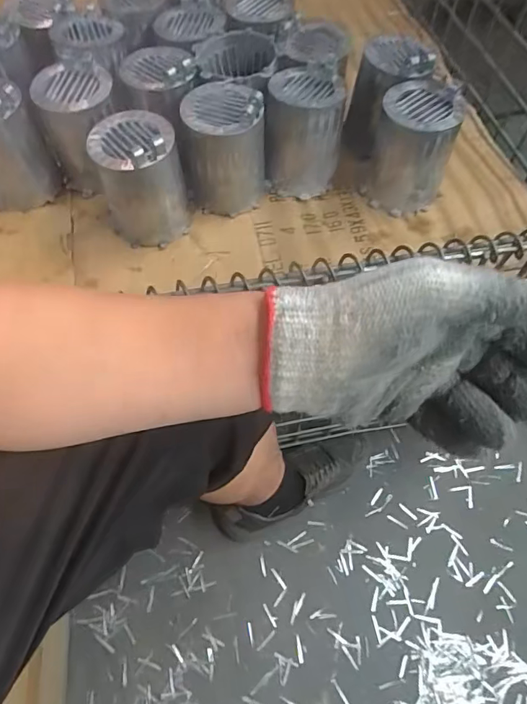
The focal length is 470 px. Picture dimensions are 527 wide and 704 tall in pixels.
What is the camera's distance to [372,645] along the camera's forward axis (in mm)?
694

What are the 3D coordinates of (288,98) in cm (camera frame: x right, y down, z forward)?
(2.7, -26.9, 50.4)

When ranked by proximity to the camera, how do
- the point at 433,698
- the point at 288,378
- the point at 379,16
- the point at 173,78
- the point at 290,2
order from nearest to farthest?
the point at 288,378
the point at 173,78
the point at 290,2
the point at 433,698
the point at 379,16

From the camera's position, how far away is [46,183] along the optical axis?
0.573m

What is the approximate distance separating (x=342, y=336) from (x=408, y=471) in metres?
0.638

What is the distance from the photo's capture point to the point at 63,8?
57.3cm

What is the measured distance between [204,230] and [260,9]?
10.97 inches

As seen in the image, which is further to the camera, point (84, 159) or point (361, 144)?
point (361, 144)

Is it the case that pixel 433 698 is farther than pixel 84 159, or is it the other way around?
pixel 433 698

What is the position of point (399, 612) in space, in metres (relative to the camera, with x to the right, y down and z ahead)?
(0.204, 0.390, 0.712)

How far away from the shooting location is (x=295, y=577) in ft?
2.436

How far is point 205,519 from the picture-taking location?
77.4cm

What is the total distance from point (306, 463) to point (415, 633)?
0.945ft

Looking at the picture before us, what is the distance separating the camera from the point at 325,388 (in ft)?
0.828

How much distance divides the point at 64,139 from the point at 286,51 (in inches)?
10.56

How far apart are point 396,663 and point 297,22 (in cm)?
84.8

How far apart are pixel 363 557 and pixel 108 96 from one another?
719mm

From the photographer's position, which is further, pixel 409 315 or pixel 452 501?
pixel 452 501

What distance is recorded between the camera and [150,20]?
1.858 ft

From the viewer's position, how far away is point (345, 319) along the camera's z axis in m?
0.234

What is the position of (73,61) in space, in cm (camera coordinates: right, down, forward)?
(-20.7, -31.6, 51.8)

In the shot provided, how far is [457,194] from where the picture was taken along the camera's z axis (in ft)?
1.874

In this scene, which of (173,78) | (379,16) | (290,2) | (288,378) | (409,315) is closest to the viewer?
(409,315)
